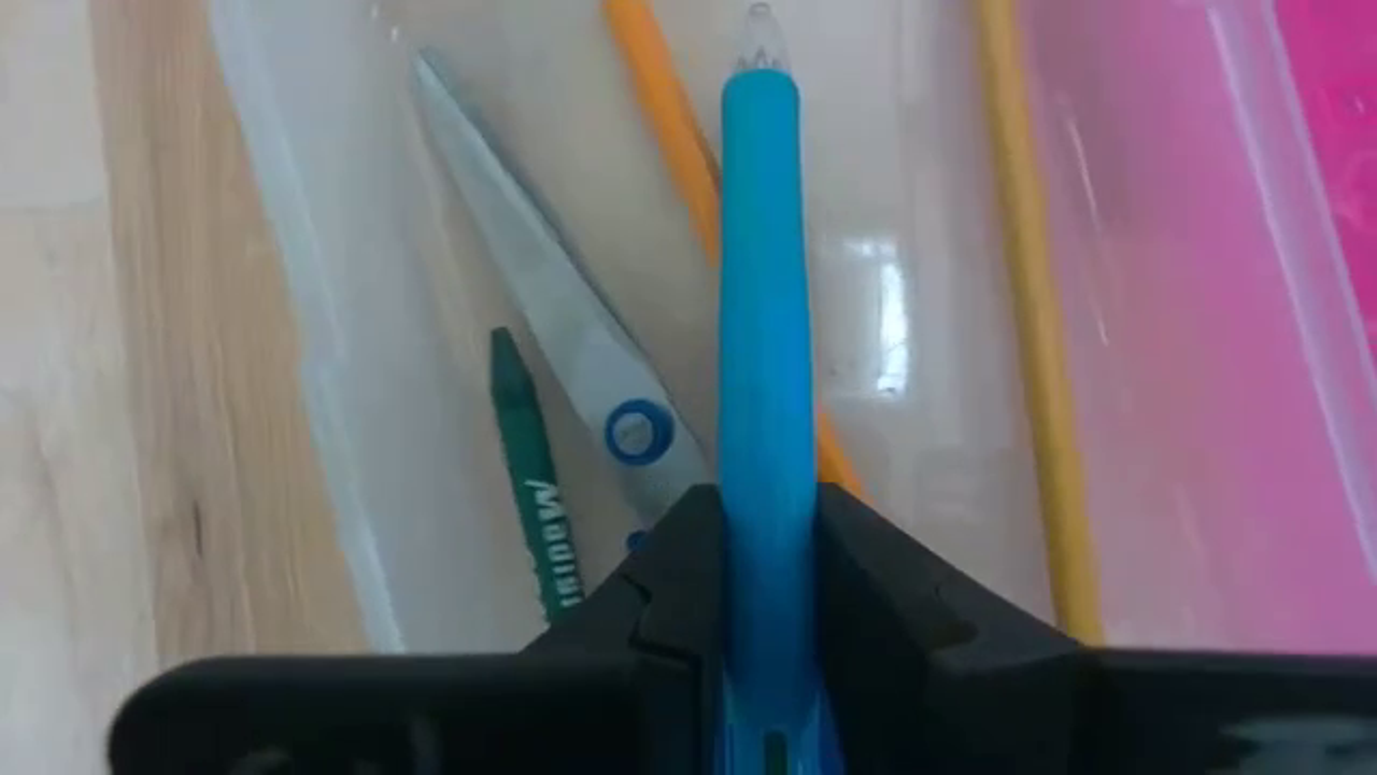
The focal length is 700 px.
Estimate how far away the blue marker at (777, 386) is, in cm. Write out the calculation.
Real size ≈ 1.2 cm
Opposite edges: (721, 388), (810, 386)
Size in the image = √((810 − 721)² + (388 − 386)²) = 89 px
Distance from the camera = focal length × real size / size in the image = 700 × 1.2 / 89 = 9.4 cm
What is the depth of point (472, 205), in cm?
12.7
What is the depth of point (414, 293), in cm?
13.0
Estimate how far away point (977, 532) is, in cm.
12.6
